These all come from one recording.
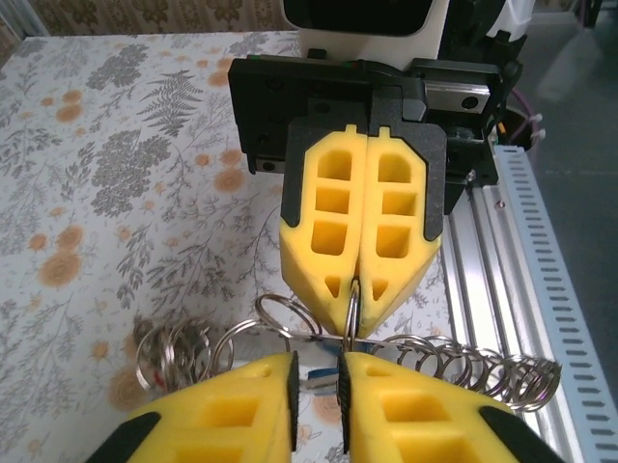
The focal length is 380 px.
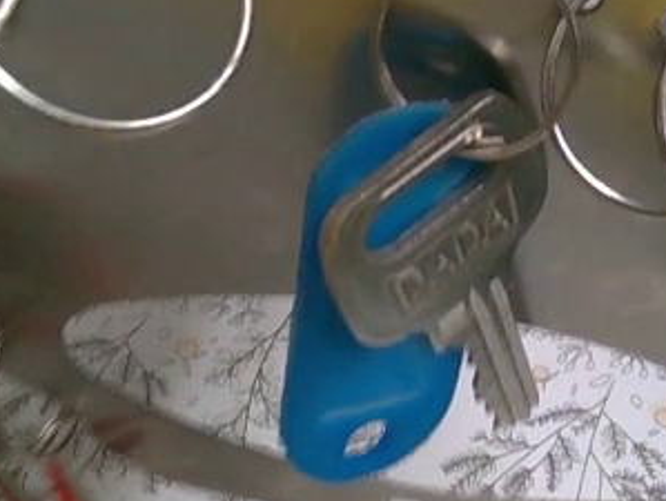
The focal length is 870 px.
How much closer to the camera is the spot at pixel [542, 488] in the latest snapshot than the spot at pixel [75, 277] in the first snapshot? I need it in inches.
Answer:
4.1
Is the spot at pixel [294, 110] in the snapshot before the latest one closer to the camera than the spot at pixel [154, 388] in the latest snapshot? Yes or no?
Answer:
yes
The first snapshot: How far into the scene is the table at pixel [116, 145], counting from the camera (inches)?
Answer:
21.0
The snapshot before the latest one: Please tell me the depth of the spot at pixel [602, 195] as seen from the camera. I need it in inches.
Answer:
17.6
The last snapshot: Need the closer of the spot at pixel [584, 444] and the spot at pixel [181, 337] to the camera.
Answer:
spot at pixel [584, 444]
